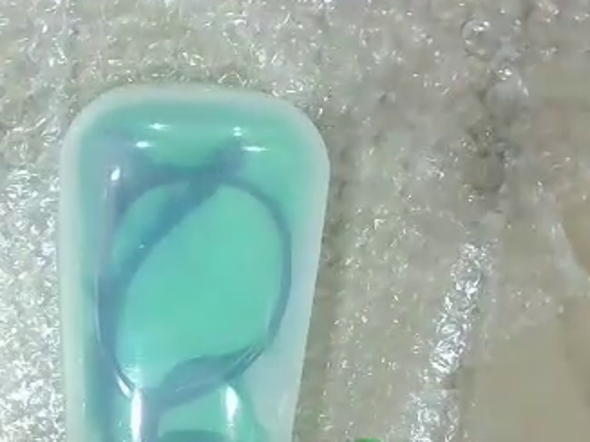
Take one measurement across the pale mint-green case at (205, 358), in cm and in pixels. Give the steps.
Physical span ≈ 5.9 cm
Opposite edges: (64, 353), (301, 362)
Span in the image = √((301 - 64)² + (362 - 353)²) = 237 px
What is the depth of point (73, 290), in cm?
15.2
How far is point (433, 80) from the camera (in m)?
0.151
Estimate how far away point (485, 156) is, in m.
0.154
